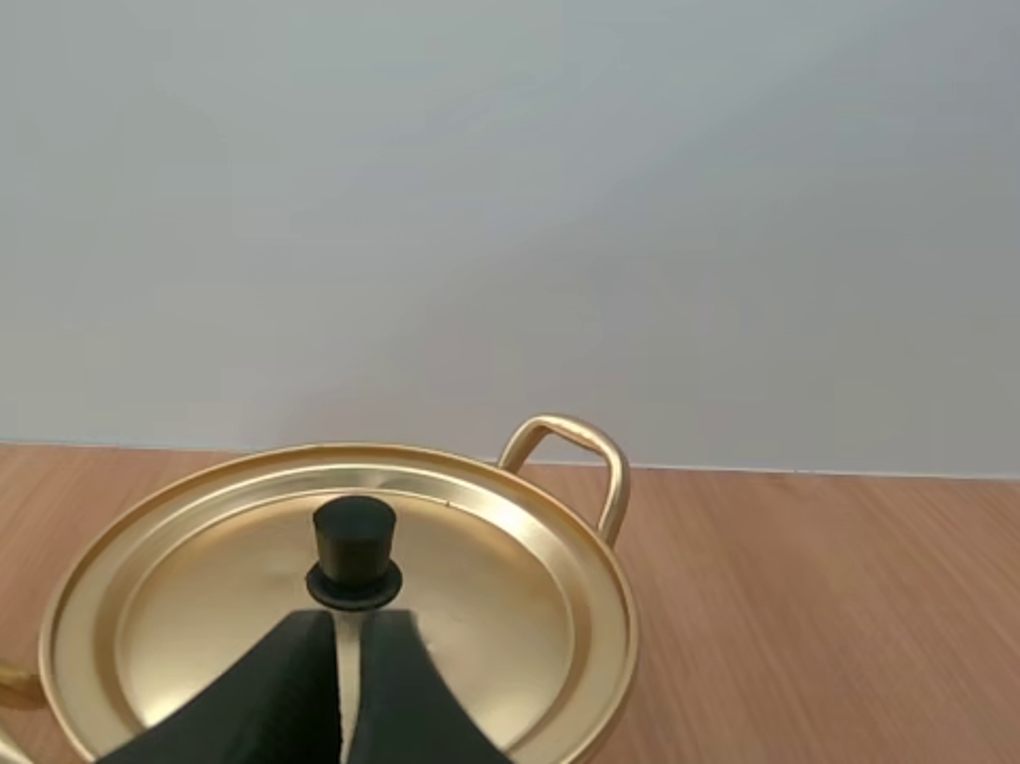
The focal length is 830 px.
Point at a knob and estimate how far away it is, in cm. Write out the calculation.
Location: (356, 547)
Edge pixels: (354, 496), (354, 611)
Size in pixels = 611 - 496 = 115 px
Physical size ≈ 3.2 cm
Depth = focal length × physical size / size in pixels = 830 × 3.2 / 115 = 23.1 cm
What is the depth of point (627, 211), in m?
0.38
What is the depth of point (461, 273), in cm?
39.4
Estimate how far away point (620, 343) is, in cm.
41.5
